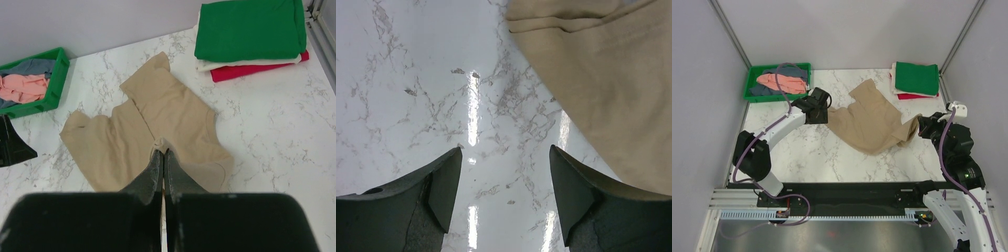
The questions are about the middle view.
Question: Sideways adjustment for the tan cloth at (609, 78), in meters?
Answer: It's 0.108 m right.

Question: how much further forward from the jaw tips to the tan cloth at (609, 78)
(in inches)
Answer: 3.7 in from the fingertips.

